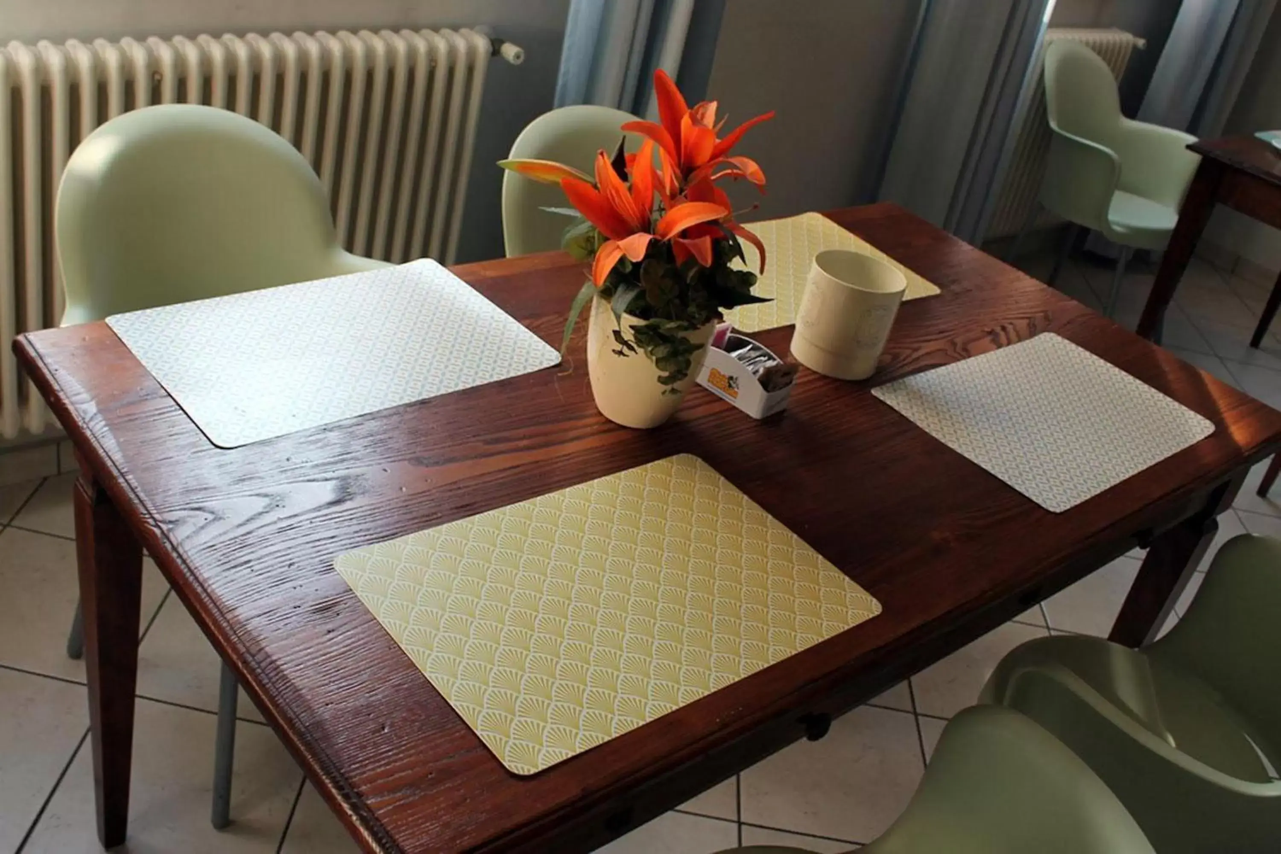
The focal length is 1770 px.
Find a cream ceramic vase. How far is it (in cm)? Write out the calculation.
Position in the image: (633, 372)
Endpoints: (587, 328), (675, 410)
Apparent size = √((675 - 587)² + (410 - 328)²) = 120 px
Physical size ≈ 11.8 cm
Distance = focal length × physical size / apparent size = 1770 × 11.8 / 120 = 174.1 cm
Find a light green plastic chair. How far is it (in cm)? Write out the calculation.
Position in the image: (187, 247)
Endpoints: (187, 109), (218, 826)
Apparent size = √((218 - 187)² + (826 - 109)²) = 718 px
Physical size ≈ 82.8 cm
Distance = focal length × physical size / apparent size = 1770 × 82.8 / 718 = 204.1 cm
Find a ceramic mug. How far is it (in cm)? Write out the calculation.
Position in the image: (846, 314)
Endpoints: (824, 374), (867, 255)
Apparent size = √((867 - 824)² + (374 - 255)²) = 127 px
Physical size ≈ 13.7 cm
Distance = focal length × physical size / apparent size = 1770 × 13.7 / 127 = 190.9 cm
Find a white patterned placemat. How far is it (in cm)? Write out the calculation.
Position in the image: (326, 351)
Endpoints: (145, 367), (541, 340)
Apparent size = √((541 - 145)² + (367 - 340)²) = 397 px
Physical size ≈ 40.0 cm
Distance = focal length × physical size / apparent size = 1770 × 40.0 / 397 = 178.3 cm
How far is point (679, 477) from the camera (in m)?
1.72
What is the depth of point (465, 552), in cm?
156.4
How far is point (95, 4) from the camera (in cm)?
230.4
